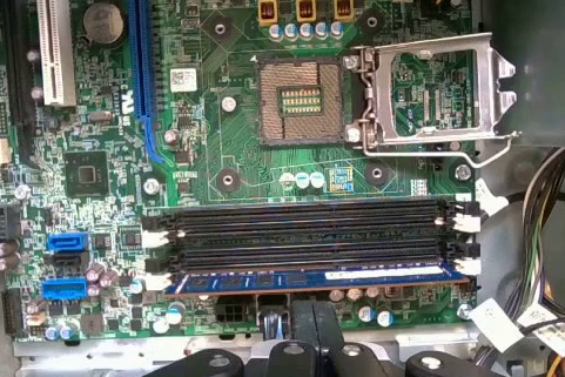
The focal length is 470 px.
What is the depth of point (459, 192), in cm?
23.5
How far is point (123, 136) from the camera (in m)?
0.236
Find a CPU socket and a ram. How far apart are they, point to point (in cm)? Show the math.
CPU socket: pixel (300, 106), depth ≈ 23.2 cm
Ram: pixel (315, 276), depth ≈ 21.8 cm
Offset in the image plane ≈ 8.2 cm
Depth offset = 23.2 - 21.8 = 1.4 cm
Straight-line distance = √(offset in the image plane² + depth offset²) = √(8.2² + 1.4²) = 8.3 cm
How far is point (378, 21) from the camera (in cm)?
23.0
